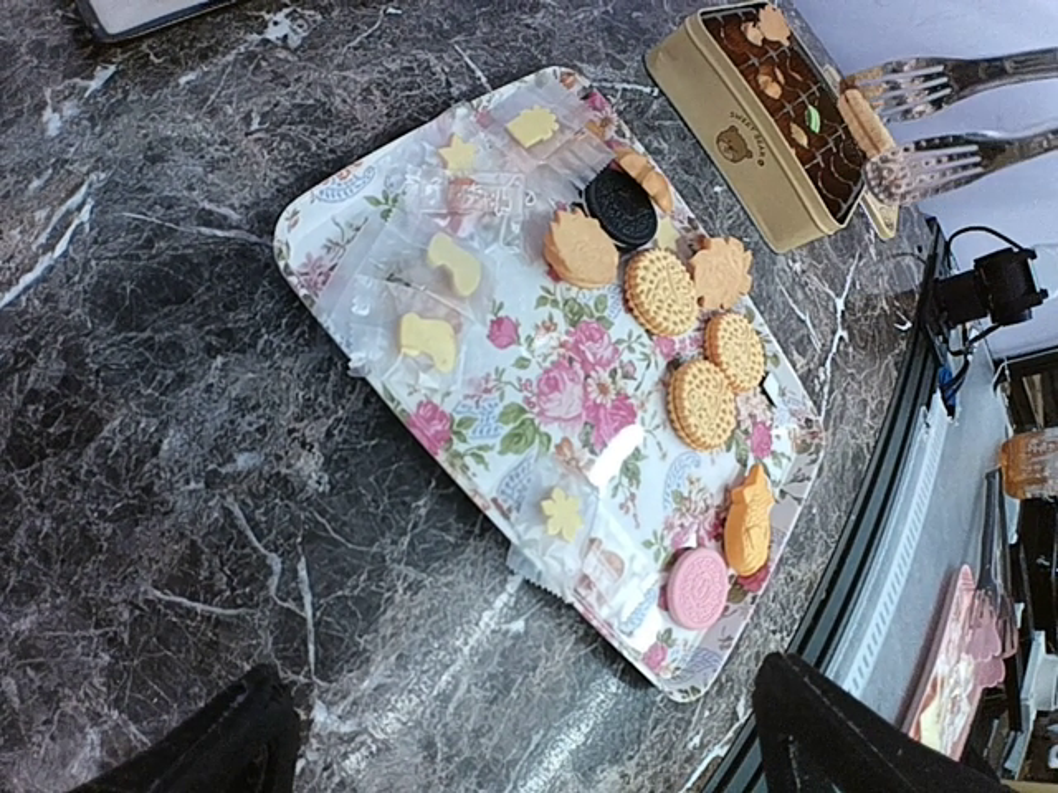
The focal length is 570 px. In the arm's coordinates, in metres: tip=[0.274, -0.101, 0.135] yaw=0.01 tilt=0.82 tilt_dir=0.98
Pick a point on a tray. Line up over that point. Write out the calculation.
Tray: pixel (546, 380)
Where the gripper would land: (356, 610)
Offset right in the image: about 0.082 m
Offset up in the image: about 0.096 m
Image right, in the arm's axes = (cos(yaw), sin(yaw)) = (cos(0.01), sin(0.01)) = (1.000, 0.010)
Image up, in the arm's axes = (-sin(yaw), cos(yaw)) = (-0.010, 1.000)
Move = offset right * image right + offset up * image up = 0.082 * (1.000, 0.010) + 0.096 * (-0.010, 1.000) = (0.081, 0.097) m
New position = tip + move = (0.274, -0.101) + (0.081, 0.097) = (0.355, -0.004) m
Length of the move = sqrt(0.081^2 + 0.097^2) = 0.126 m
Lined up before the move (within 0.02 m)? 0.126 >= 0.02, so no
